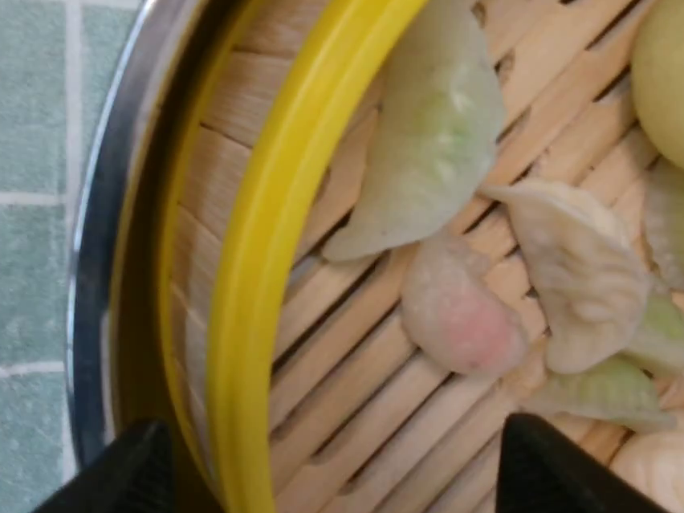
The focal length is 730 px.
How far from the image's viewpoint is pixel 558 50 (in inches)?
7.39

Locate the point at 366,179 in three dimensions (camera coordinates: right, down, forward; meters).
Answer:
(0.006, -0.018, 0.169)

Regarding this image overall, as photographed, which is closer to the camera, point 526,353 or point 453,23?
point 453,23

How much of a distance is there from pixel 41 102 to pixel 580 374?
16.3 cm

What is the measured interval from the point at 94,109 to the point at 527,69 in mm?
108

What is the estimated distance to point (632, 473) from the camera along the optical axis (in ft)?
0.74

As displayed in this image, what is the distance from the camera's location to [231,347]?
12.3 centimetres

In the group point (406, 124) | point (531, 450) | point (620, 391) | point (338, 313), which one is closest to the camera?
point (531, 450)

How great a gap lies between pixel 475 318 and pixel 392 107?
0.197 feet

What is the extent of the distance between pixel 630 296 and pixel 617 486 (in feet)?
0.39

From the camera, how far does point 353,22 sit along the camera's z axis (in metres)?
0.12

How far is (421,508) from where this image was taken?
221mm

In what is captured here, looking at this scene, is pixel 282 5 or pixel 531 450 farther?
pixel 282 5

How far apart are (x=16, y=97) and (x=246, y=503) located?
0.363 feet

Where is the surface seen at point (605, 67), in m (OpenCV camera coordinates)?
(0.069, -0.049, 0.196)

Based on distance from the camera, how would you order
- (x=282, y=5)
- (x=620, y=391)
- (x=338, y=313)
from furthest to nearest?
(x=620, y=391) > (x=338, y=313) > (x=282, y=5)

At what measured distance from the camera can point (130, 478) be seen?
3.64 inches

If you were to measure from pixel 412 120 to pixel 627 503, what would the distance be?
9.5cm

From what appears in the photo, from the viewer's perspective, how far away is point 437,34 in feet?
0.51

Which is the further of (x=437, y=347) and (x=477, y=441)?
(x=477, y=441)

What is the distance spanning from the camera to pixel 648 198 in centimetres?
22.0

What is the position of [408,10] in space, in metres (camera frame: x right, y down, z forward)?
(0.011, -0.039, 0.119)

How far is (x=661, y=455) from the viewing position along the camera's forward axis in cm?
22.2
